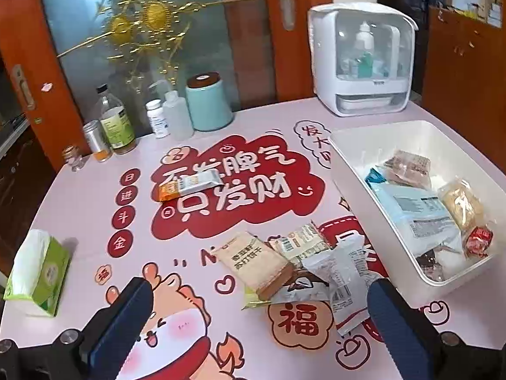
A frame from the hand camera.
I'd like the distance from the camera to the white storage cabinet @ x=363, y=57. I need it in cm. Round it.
Roughly 57 centimetres.
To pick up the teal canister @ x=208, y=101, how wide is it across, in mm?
Around 101 millimetres across.
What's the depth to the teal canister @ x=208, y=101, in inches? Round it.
Roughly 25 inches from the viewpoint.
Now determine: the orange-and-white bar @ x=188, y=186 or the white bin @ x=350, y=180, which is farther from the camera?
The orange-and-white bar.
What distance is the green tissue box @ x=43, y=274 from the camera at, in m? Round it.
About 0.33 metres.
